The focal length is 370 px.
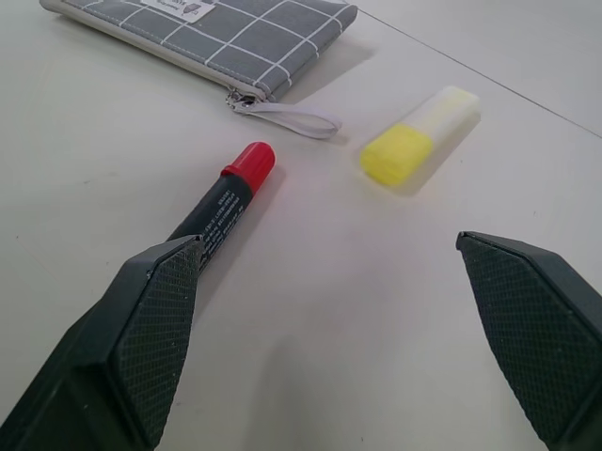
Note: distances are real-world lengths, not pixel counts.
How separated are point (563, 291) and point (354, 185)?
134 mm

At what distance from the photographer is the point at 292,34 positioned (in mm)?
240

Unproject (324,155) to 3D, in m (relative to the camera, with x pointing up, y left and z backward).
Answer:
(0.039, -0.015, -0.206)

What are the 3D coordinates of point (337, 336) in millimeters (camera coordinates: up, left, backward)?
(-41, -15, -137)

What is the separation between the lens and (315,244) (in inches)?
6.52

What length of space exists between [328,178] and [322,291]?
68 millimetres

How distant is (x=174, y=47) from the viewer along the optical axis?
23.0 centimetres

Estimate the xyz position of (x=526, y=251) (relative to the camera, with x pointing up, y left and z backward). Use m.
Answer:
(-0.005, -0.048, -0.077)

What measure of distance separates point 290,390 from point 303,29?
0.723 ft

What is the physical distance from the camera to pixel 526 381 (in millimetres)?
72

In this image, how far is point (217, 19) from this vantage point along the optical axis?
247mm

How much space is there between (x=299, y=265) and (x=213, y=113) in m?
0.12

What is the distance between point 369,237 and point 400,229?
0.02 metres

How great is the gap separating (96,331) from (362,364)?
0.10 metres

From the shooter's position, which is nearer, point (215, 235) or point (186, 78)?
point (215, 235)

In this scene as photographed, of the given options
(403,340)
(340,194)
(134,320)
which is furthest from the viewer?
(340,194)

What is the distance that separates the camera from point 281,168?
192 mm

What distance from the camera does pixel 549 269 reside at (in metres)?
0.07

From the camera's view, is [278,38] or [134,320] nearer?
[134,320]

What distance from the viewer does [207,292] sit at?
0.14 meters

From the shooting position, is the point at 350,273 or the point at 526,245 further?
the point at 350,273

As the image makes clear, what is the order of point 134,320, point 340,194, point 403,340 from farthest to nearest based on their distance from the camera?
point 340,194 > point 403,340 > point 134,320

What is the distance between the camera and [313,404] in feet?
0.40
